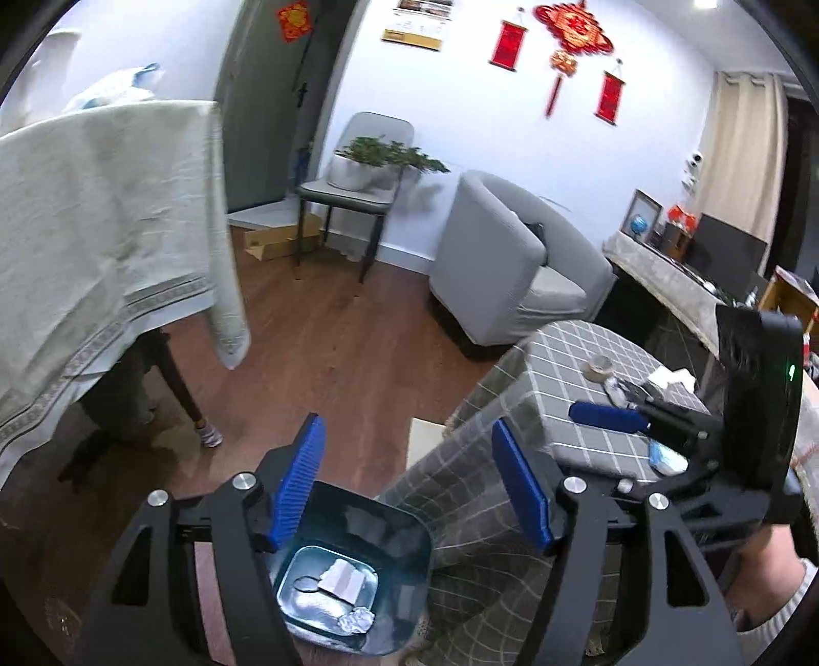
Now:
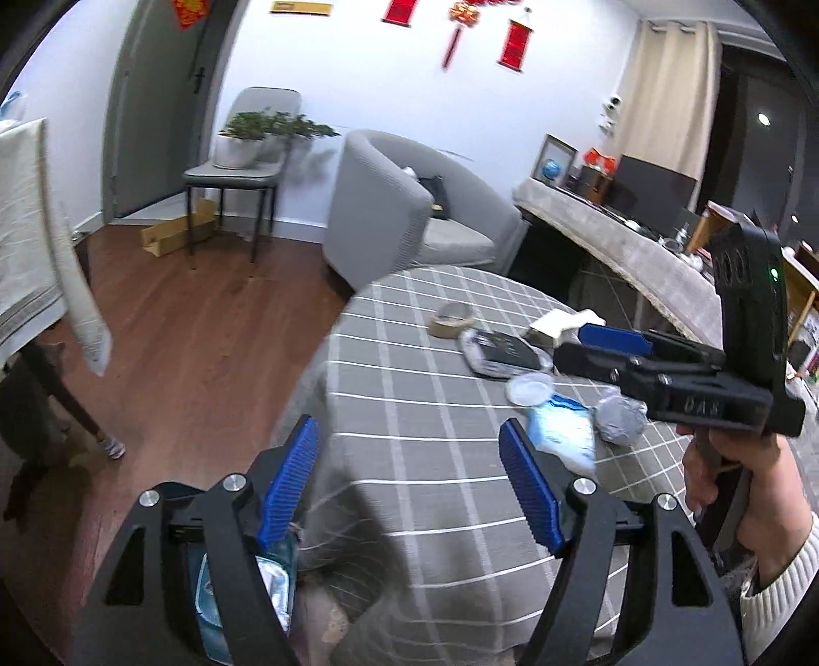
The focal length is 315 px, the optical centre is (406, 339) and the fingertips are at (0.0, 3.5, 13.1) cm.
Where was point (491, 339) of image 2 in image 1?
[627, 386]
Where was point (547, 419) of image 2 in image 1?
[668, 459]
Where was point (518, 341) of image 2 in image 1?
[641, 390]
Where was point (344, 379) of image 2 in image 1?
[546, 406]
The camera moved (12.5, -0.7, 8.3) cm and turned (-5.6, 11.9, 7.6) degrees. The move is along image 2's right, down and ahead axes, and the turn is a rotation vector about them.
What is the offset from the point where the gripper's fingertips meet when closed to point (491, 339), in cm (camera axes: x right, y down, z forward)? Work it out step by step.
Same point in image 1: (627, 386)
Lens distortion: too large to triangulate
Estimated depth ≈ 28.5 cm
Right of the camera ≈ 7.9 cm
Down from the camera ≈ 0.0 cm
Offset = (right, down, depth) - fingertips = (7.9, 0.0, 28.5) - (0.0, 3.5, 13.1) = (7.9, -3.5, 15.4) cm
Between the fingers? no
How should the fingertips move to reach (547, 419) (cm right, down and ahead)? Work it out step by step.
Same point in image 1: (668, 459)
Lens distortion: too large to triangulate
Estimated depth ≈ 22.3 cm
Right of the camera ≈ 11.0 cm
Down from the camera ≈ 6.2 cm
Offset = (right, down, depth) - fingertips = (11.0, 6.2, 22.3) - (0.0, 3.5, 13.1) = (11.0, 2.7, 9.2) cm
Between the fingers? no
